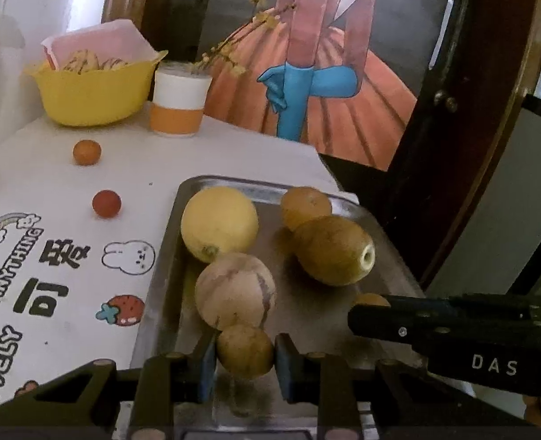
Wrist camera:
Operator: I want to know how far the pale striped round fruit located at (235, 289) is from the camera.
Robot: 17.0 cm
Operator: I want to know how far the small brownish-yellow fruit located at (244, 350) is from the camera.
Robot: 12.8 cm
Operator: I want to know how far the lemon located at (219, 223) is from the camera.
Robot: 21.3 cm
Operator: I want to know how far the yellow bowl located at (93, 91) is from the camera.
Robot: 36.0 cm
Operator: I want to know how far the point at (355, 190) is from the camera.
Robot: 96.2 cm
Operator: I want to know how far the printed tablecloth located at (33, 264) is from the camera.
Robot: 18.3 cm
